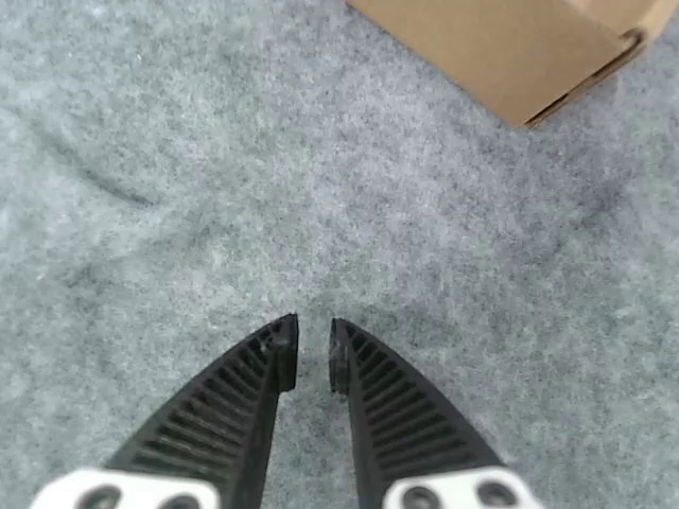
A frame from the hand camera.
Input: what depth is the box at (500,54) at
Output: 13.6 centimetres
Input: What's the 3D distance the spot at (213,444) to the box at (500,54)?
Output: 12.4 centimetres
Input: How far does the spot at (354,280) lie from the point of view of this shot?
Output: 14.8 centimetres
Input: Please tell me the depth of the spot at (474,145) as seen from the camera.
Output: 15.8 centimetres
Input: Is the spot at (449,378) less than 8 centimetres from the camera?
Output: no
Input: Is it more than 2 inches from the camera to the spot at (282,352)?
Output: yes
